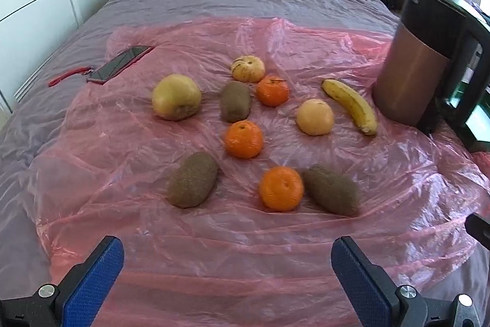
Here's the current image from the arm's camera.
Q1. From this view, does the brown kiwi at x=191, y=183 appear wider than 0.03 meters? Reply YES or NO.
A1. YES

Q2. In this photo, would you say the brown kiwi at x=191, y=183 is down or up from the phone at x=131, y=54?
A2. down

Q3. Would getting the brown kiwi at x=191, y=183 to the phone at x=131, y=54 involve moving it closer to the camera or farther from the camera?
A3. farther

